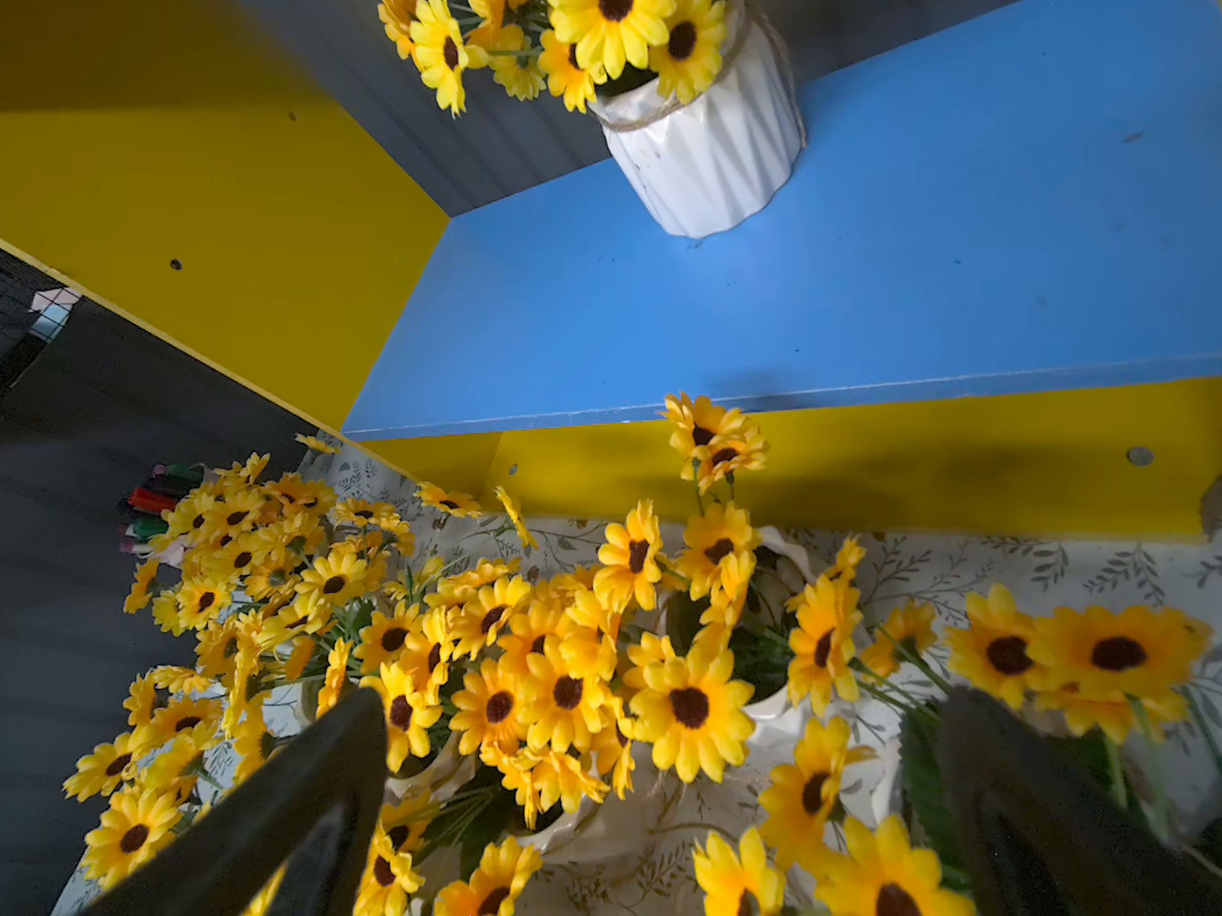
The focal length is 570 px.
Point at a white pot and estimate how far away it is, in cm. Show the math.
Pixel: (705, 158)
Edges: (635, 189), (790, 67)
Size in pixels = √((790 − 635)² + (189 − 67)²) = 197 px
Real size ≈ 9.2 cm
Distance = focal length × real size ÷ size in pixels = 570 × 9.2 ÷ 197 = 26.6 cm
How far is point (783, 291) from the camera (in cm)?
26.2
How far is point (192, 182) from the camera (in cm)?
34.6
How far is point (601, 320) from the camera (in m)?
0.320
